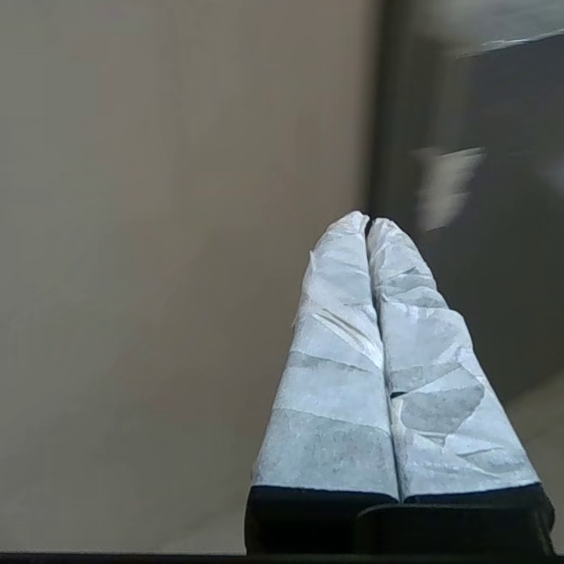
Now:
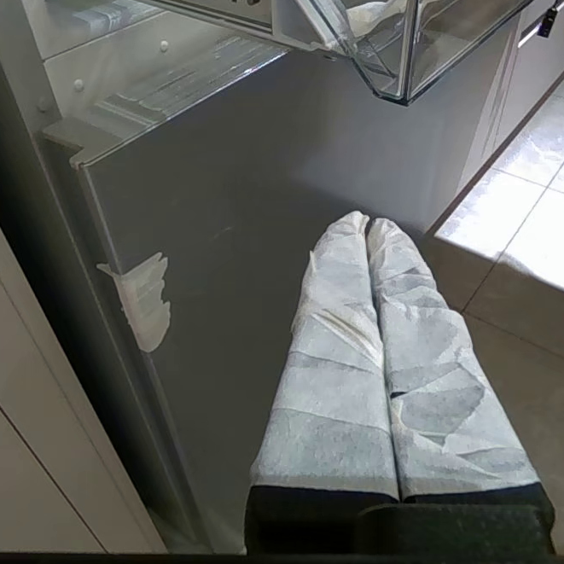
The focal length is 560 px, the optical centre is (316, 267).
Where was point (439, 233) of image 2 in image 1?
out of view
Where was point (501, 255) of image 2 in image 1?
out of view
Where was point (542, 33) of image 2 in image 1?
out of view
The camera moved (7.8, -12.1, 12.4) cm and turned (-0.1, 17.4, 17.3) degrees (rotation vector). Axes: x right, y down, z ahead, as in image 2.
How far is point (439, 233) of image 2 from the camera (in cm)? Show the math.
Same point in image 1: out of view, so can't triangulate
Depth by eye ≈ 148.5 cm
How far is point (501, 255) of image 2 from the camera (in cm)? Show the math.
Same point in image 1: out of view, so can't triangulate
Depth by eye ≈ 143.4 cm
